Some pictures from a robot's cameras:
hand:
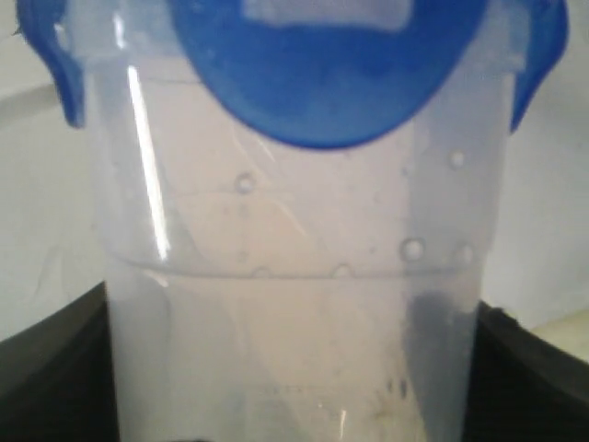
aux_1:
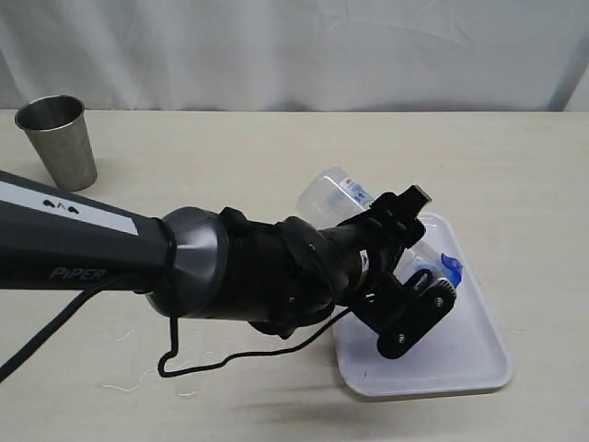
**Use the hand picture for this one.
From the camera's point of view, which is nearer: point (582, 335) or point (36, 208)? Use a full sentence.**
Of point (582, 335) and point (36, 208), the one in front from the camera's view is point (582, 335).

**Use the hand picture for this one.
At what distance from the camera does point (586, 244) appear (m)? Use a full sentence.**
The range from the camera to point (586, 244) is 0.152 m.

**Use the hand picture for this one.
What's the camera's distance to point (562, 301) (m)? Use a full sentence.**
The distance between the lens and point (562, 301) is 0.170 m.

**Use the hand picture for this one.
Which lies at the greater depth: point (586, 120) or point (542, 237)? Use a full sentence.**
Of point (586, 120) and point (542, 237), the more distant from the viewpoint is point (542, 237).

